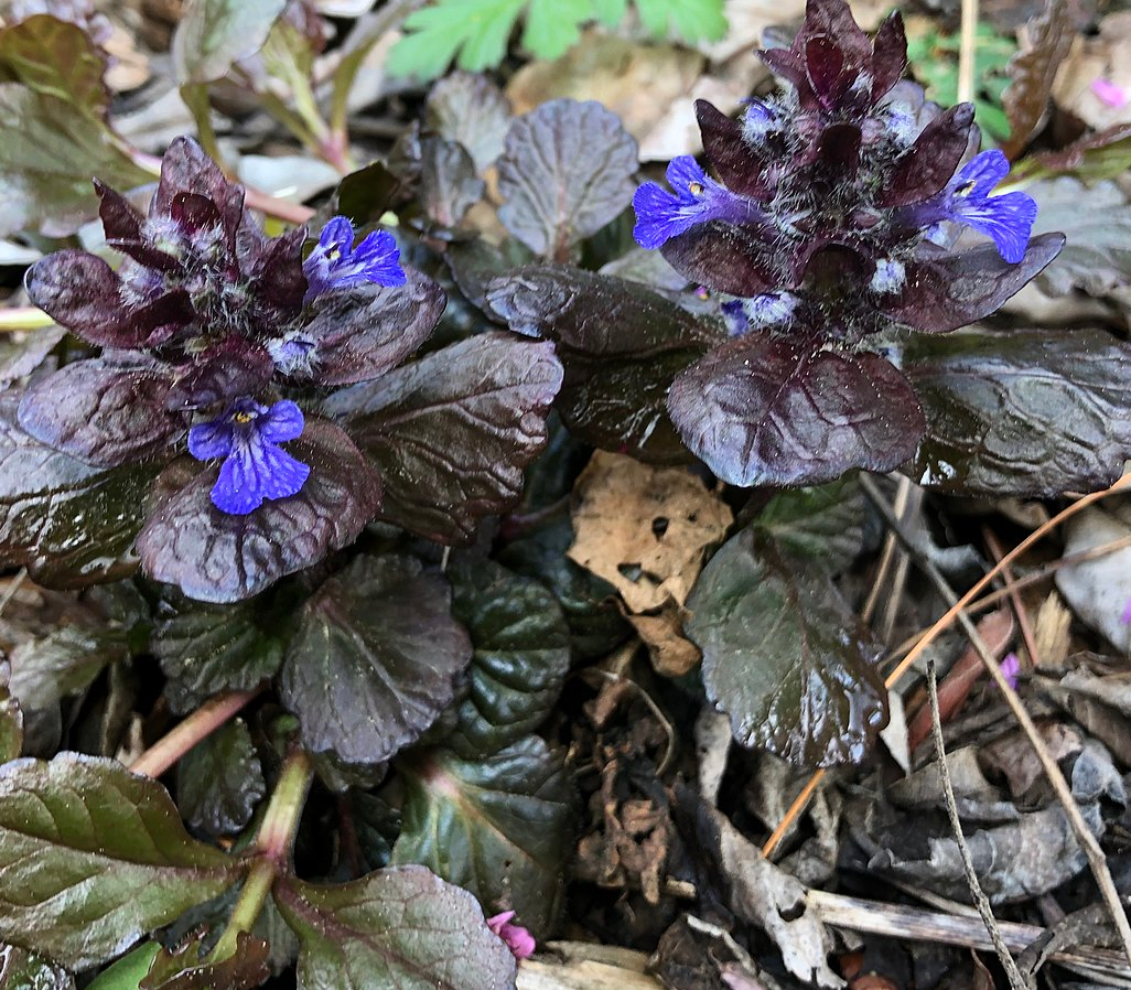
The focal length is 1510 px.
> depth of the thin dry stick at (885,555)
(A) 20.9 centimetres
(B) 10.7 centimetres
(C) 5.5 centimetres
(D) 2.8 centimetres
A
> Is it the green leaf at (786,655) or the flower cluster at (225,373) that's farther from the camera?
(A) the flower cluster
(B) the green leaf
B
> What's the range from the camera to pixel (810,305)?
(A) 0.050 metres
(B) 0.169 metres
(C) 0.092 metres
B
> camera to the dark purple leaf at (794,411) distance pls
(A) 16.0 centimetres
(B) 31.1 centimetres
A
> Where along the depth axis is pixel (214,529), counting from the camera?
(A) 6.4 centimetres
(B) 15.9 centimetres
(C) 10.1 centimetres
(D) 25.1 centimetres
B
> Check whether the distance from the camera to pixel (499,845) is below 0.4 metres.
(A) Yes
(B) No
A
